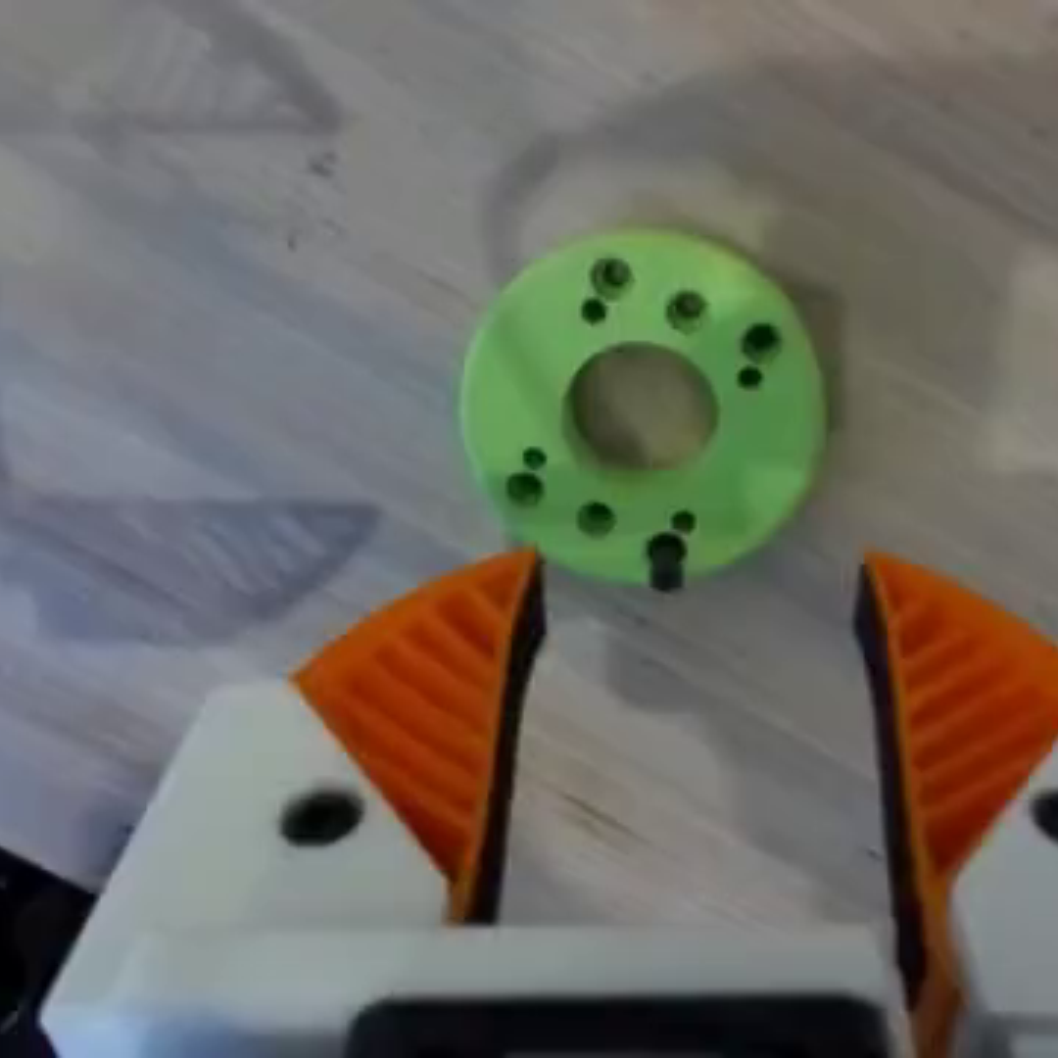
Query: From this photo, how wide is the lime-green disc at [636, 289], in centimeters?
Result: 8.7cm
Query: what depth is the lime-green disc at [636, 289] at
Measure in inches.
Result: 9.8in
